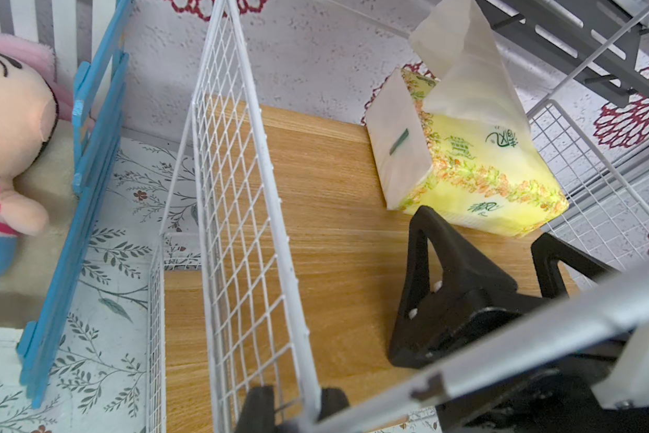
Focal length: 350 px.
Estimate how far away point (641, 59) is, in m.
0.406
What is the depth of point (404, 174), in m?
0.222
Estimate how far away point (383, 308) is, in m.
0.191
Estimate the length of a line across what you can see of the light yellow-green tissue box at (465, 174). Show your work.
True size ≈ 15.3 cm
Edge pixels: (365, 119), (549, 220)
Apparent size = √((549 - 365)² + (220 - 119)²) = 210 px
